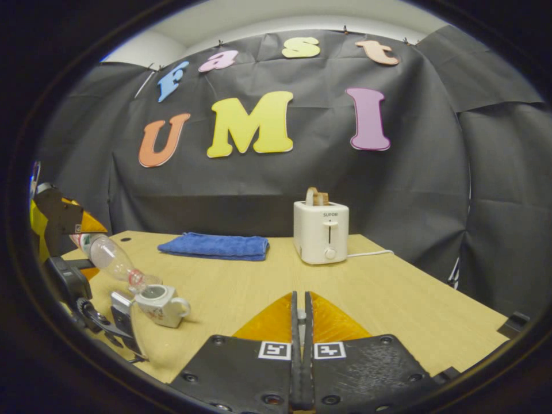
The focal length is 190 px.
Operator: So how far is the white toaster at (321, 232) from the surface at (431, 283), in meters? Number only.
Robot: 0.307
Operator: So how far is the folded blue towel at (215, 246) from the surface at (335, 196), in meters? Number only.
Robot: 0.461
Operator: So how far is the surface at (285, 94) from the surface at (370, 77), in meters? Number only.
Robot: 0.391
Operator: So how far is the surface at (391, 131) from the surface at (273, 133), in meters? Number only.
Robot: 0.447
Operator: Give me the range from the camera to the white toaster at (321, 232). (in meters) Number only.
Robot: 0.437
Operator: Range to the folded blue towel at (215, 246), in meters? Number only.
Robot: 0.548
